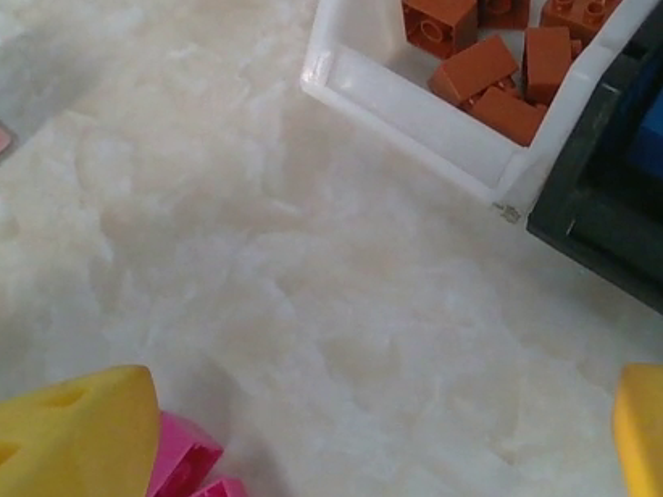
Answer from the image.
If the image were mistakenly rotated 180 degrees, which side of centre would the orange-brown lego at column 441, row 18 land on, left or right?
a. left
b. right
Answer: a.
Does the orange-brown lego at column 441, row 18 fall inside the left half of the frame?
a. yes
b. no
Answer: b.
